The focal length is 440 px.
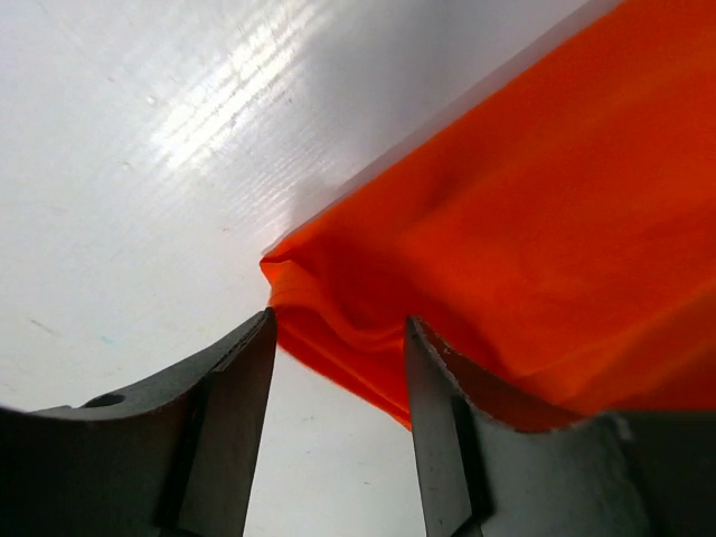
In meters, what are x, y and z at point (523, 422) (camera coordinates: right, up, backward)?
(0.024, -0.022, -0.062)

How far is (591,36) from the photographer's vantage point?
139mm

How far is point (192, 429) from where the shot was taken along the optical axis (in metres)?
0.077

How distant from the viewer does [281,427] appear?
0.269m

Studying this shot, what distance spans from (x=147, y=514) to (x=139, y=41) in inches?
5.88

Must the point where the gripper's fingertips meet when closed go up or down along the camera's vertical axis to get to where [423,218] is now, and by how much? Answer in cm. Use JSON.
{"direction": "up", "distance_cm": 3.9}

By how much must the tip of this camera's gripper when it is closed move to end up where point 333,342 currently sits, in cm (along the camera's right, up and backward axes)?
(-0.4, -1.4, -4.6)

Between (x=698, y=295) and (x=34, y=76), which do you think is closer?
(x=34, y=76)

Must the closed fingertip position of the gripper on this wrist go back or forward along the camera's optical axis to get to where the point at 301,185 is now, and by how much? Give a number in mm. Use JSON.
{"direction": "forward", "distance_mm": 27}

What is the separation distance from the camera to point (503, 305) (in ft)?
0.662

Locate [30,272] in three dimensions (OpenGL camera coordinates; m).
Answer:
(-0.157, 0.000, -0.209)

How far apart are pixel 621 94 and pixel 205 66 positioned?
0.474 feet

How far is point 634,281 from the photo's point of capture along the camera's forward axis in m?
0.192

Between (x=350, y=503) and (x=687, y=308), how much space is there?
24.8 cm

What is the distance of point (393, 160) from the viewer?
6.64 inches

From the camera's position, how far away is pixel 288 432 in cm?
27.1

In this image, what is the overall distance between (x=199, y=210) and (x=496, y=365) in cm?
15.6

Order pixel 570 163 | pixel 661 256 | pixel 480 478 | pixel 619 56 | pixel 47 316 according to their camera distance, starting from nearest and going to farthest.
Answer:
pixel 480 478, pixel 619 56, pixel 570 163, pixel 661 256, pixel 47 316

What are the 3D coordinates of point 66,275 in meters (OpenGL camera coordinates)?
(-0.140, -0.002, -0.210)

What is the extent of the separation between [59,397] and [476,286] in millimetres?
254

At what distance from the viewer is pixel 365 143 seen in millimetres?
166

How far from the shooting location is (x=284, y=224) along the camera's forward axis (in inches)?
7.38

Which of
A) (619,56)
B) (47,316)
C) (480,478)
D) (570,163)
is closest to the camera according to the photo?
(480,478)

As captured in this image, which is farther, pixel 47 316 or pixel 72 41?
pixel 47 316

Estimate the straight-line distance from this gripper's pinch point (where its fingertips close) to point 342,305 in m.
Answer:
0.050

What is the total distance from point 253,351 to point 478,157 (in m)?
0.108

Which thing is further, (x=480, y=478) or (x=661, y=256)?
(x=661, y=256)
